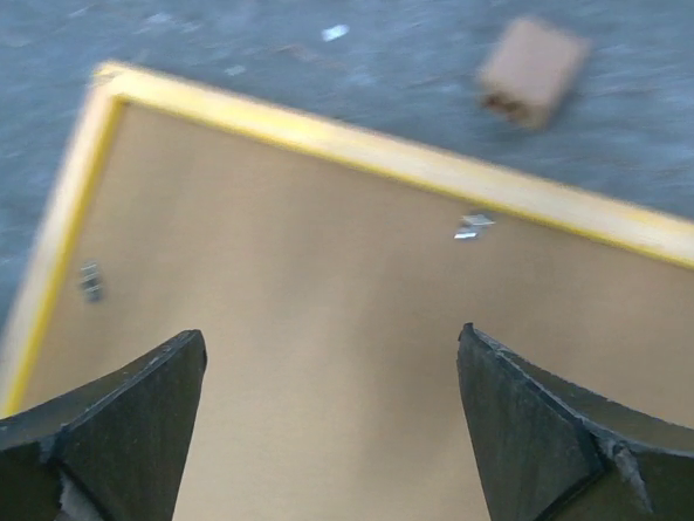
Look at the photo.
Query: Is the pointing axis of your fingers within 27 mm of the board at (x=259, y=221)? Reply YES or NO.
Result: NO
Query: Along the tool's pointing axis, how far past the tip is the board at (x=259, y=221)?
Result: 0.101 m
